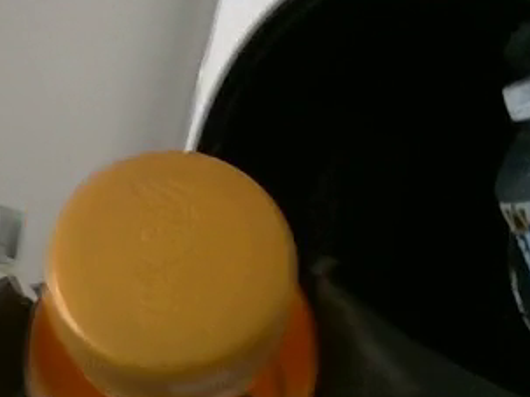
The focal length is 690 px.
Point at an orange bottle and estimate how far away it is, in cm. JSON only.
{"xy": [174, 340], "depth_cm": 11.1}
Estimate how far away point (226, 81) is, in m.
0.35
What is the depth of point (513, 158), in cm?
37.0
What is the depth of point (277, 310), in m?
0.11
